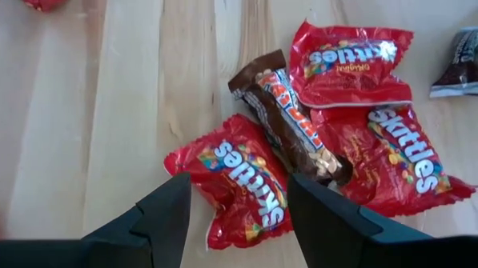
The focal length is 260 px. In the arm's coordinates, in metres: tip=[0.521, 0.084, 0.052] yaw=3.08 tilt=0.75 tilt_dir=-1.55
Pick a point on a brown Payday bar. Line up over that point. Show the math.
Brown Payday bar: pixel (259, 85)
Spot straight below the gripper: (245, 198)
Offset right in the image ≈ 0.011 m
Offset up in the image ≈ 0.068 m
Image right, in the arm's axes = (cos(yaw), sin(yaw)) = (cos(3.08), sin(3.08)) = (-0.998, 0.062)
Image up, in the arm's axes = (-sin(yaw), cos(yaw)) = (-0.062, -0.998)
Move = offset right × image right + offset up × image up = 0.011 × (-0.998, 0.062) + 0.068 × (-0.062, -0.998) = (-0.015, -0.067) m
Goal = tip + move = (0.521, 0.084) + (-0.015, -0.067) = (0.506, 0.017) m
Distance to move = √((-0.015)² + (-0.067)²) = 0.069 m
Lined up to begin with (within 0.02 m)? 0.069 ≥ 0.02, so no
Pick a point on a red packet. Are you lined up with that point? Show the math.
Red packet: pixel (230, 160)
Spot straight below the gripper: (245, 198)
Offset right in the image ≈ -0.007 m
Offset up in the image ≈ 0.021 m
Image right, in the arm's axes = (cos(yaw), sin(yaw)) = (cos(3.08), sin(3.08)) = (-0.998, 0.062)
Image up, in the arm's axes = (-sin(yaw), cos(yaw)) = (-0.062, -0.998)
Move = offset right × image right + offset up × image up = -0.007 × (-0.998, 0.062) + 0.021 × (-0.062, -0.998) = (0.006, -0.021) m
Goal = tip + move = (0.521, 0.084) + (0.006, -0.021) = (0.527, 0.063) m
Distance to move = √(0.006² + (-0.021)²) = 0.022 m
Lined up (within 0.02 m)? 0.022 ≥ 0.02, so no
